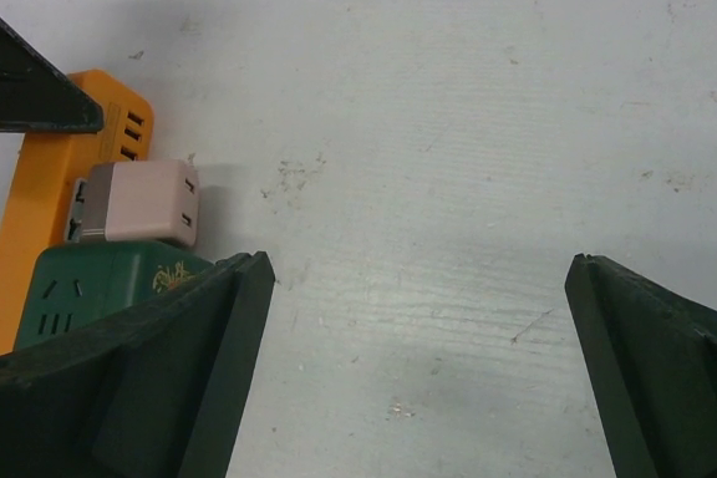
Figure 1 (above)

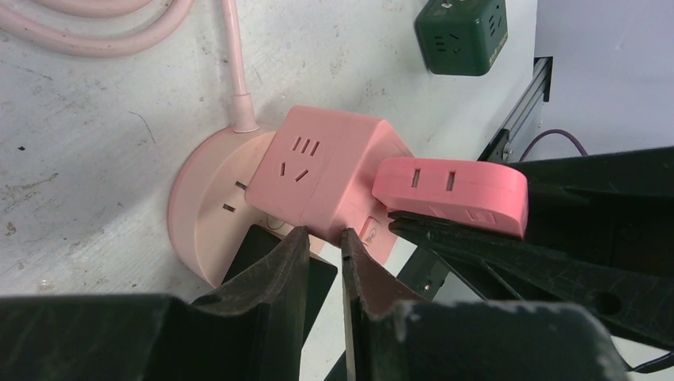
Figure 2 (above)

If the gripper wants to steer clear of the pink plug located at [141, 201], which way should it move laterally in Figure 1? right
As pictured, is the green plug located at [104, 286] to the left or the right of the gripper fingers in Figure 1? left
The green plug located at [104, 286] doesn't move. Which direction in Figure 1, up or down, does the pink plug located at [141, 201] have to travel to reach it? down
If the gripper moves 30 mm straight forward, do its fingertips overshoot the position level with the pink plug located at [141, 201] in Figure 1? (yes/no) No.
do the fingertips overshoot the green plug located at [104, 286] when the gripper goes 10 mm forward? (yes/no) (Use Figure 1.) No.
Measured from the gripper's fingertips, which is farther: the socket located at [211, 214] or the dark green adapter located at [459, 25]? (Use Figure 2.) dark green adapter
